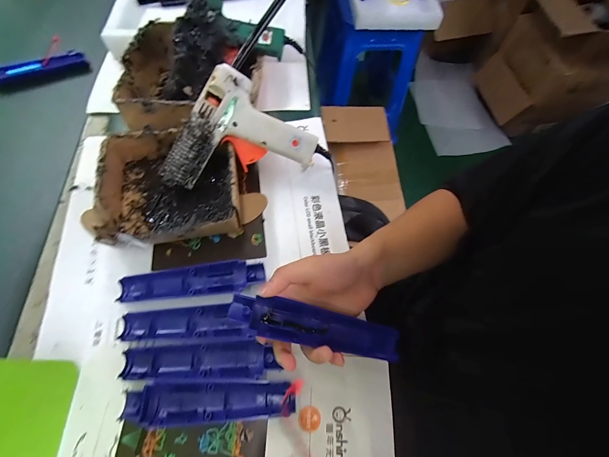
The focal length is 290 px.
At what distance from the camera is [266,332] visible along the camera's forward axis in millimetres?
272

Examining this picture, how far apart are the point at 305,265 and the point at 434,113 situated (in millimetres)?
1442

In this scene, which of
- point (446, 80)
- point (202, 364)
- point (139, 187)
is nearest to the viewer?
point (202, 364)

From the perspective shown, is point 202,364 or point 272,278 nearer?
point 272,278

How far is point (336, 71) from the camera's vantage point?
1.12m

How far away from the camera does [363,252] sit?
293mm

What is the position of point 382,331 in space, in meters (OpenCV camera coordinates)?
(0.078, 0.104, 0.291)

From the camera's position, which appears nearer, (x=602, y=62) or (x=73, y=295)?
(x=73, y=295)

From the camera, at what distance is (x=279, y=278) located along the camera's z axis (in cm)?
26.3

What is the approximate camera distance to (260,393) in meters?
0.30

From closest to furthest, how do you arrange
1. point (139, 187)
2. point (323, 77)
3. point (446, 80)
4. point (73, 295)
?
point (73, 295) → point (139, 187) → point (323, 77) → point (446, 80)

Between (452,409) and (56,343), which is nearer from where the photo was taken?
(56,343)

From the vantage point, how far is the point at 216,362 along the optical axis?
12.43 inches

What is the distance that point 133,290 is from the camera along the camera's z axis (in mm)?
342

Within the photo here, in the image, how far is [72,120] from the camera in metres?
0.46

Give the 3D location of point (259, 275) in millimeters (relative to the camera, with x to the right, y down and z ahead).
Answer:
(-55, 57, 350)

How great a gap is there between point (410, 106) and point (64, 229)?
148.7 cm

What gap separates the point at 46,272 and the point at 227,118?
0.968 ft

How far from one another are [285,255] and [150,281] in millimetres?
166

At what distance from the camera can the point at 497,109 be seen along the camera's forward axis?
133.0 centimetres

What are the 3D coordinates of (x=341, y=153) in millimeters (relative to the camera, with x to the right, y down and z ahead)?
(120, -245, 951)

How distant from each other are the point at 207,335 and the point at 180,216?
0.16 m

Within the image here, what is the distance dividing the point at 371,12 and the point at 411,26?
0.449ft
